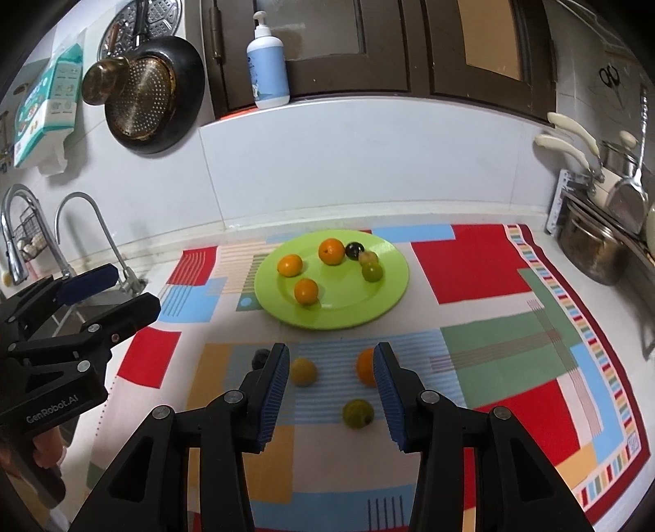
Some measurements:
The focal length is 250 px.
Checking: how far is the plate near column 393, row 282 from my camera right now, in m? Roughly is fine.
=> about 0.33 m
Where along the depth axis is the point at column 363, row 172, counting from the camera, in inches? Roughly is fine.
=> about 16 in
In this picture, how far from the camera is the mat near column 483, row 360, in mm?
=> about 236 mm
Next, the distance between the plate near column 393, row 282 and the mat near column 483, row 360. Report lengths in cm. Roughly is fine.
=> about 15 cm
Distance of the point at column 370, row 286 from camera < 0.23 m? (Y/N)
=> N
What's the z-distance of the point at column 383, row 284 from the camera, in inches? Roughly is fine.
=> about 13 in
